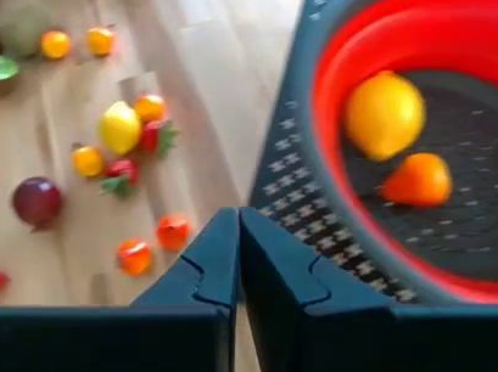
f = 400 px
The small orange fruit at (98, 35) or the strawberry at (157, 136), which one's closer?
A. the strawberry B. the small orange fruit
A
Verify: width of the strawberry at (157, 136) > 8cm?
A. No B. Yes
A
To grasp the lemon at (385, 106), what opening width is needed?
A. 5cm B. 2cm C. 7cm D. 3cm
A
